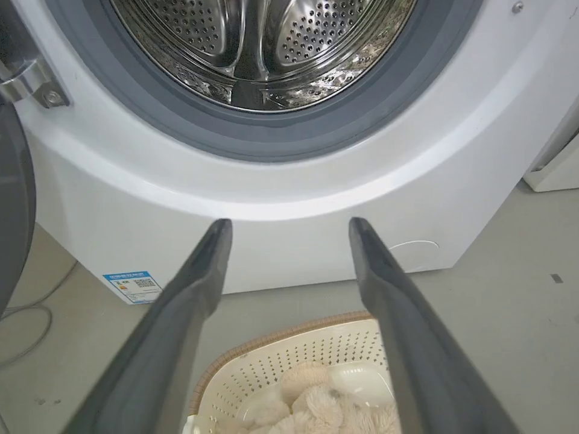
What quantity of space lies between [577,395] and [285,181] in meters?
0.571

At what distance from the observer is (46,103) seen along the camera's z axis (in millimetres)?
257

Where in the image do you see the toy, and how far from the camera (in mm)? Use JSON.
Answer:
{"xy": [318, 403], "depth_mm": 321}

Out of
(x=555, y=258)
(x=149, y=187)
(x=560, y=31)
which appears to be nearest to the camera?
(x=560, y=31)

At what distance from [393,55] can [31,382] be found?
0.735 metres

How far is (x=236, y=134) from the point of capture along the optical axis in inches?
12.67

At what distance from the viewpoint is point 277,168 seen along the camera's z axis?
0.346 meters

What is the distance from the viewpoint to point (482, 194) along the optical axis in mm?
387

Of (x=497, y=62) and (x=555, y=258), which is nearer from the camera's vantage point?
(x=497, y=62)

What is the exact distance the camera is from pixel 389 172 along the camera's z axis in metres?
0.363

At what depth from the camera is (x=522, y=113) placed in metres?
0.289

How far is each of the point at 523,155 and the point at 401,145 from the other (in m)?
0.150

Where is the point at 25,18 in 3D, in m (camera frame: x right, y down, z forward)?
(-0.198, -0.148, 0.210)

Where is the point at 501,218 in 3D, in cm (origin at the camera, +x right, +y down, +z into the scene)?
(48.9, 0.4, 66.1)

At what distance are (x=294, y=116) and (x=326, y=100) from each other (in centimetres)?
4.5

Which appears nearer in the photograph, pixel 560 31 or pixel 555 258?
pixel 560 31

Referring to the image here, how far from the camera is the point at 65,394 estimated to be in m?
0.480

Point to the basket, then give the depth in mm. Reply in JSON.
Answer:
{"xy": [257, 367], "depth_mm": 403}

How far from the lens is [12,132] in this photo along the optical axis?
0.224 m
